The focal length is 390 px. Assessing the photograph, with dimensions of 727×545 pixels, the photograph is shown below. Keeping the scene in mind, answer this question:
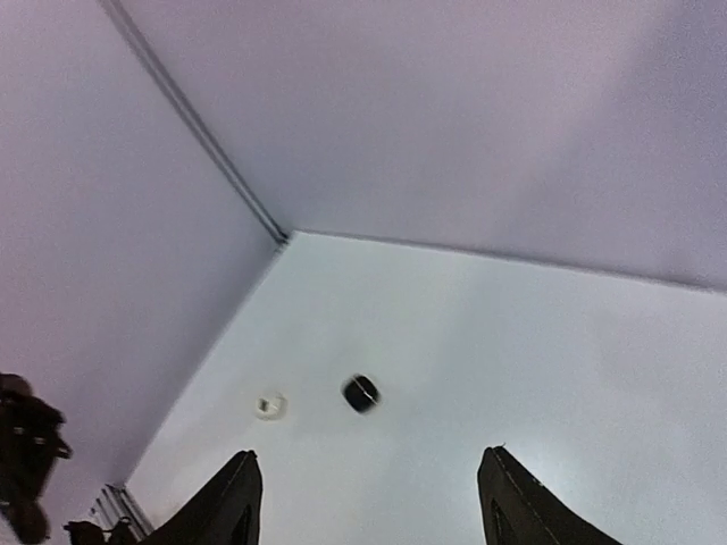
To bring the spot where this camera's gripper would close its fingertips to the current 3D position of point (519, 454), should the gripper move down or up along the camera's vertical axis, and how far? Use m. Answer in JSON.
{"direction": "down", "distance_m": 0.168}

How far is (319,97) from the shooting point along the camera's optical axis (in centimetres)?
52.7

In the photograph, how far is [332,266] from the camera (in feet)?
2.512

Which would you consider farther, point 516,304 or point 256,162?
point 256,162

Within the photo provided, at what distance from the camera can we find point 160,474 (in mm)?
601

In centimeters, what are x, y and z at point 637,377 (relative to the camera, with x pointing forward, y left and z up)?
(39.2, -34.3, -13.4)

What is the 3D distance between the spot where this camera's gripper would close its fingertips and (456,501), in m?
0.396

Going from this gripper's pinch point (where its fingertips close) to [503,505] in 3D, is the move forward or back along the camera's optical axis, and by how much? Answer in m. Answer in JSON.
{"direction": "back", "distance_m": 0.018}

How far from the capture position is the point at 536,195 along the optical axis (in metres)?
0.482

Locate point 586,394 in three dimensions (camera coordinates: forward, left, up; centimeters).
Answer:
(41.4, -27.7, -15.4)

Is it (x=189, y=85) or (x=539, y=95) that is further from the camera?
(x=189, y=85)

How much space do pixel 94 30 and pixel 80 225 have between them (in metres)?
0.369

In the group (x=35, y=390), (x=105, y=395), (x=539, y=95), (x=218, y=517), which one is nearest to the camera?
(x=218, y=517)

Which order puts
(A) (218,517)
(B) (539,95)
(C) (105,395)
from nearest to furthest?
(A) (218,517) < (B) (539,95) < (C) (105,395)

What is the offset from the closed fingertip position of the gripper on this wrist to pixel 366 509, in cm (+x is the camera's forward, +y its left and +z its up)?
(34.4, 0.0, -25.5)

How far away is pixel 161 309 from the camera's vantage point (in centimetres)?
72.7

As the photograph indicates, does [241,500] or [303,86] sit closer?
[241,500]

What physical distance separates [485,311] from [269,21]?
51.9cm

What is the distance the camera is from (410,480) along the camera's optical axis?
0.442 meters

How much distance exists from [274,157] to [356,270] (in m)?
0.267

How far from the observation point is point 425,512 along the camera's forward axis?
1.331 ft

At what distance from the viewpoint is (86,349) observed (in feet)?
1.957

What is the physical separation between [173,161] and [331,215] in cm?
34.7

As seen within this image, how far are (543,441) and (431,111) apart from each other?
1.415 feet

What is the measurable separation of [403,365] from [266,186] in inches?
19.16

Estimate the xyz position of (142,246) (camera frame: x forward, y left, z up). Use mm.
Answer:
(677, 438, 48)

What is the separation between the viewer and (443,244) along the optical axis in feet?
2.211
